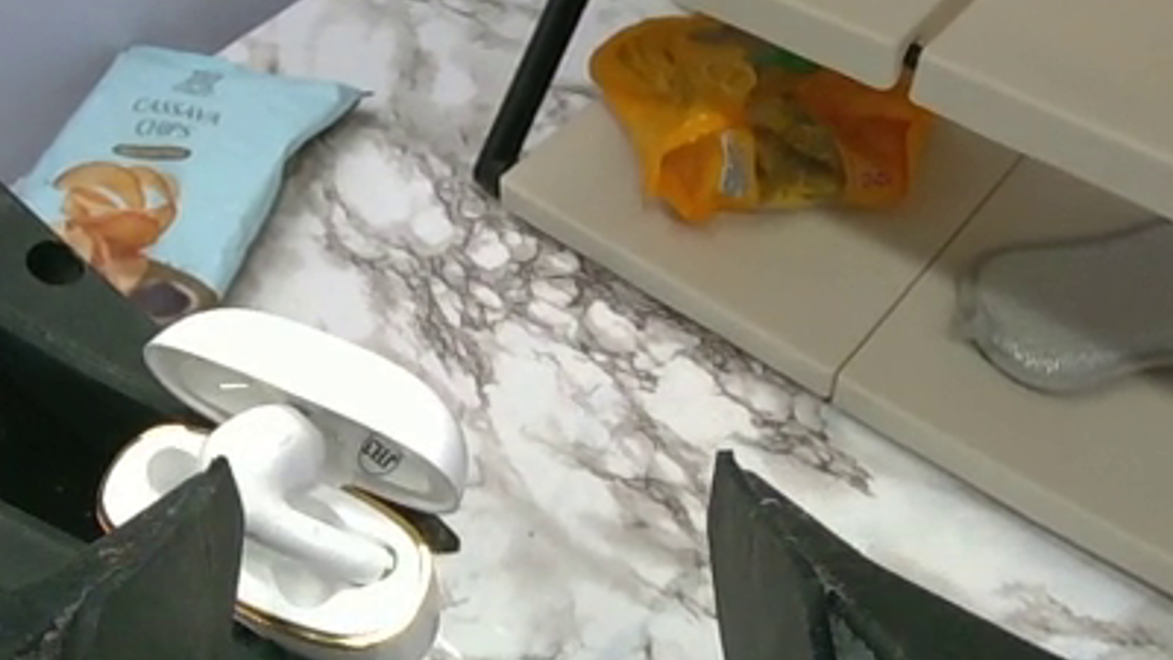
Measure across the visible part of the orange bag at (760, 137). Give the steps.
Real size ≈ 17.7 cm
Opposite edges: (606, 92), (910, 182)
Apparent size = √((910 − 606)² + (182 − 92)²) = 317 px
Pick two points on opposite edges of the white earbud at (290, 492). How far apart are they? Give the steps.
Real size ≈ 2.6 cm
Opposite edges: (243, 414), (340, 575)
Apparent size = √((340 − 243)² + (575 − 414)²) = 188 px
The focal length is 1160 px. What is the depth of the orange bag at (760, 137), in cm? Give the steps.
Depth = focal length × real size ÷ apparent size = 1160 × 17.7 ÷ 317 = 64.8 cm
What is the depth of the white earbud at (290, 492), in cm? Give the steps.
Depth = focal length × real size ÷ apparent size = 1160 × 2.6 ÷ 188 = 16.0 cm
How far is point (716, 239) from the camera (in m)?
0.639
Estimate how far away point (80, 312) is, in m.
0.191
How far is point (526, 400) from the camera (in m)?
0.622
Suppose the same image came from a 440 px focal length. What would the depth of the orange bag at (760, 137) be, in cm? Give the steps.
Depth = focal length × real size ÷ apparent size = 440 × 17.7 ÷ 317 = 24.6 cm
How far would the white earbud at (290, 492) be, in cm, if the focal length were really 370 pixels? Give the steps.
Depth = focal length × real size ÷ apparent size = 370 × 2.6 ÷ 188 = 5.1 cm
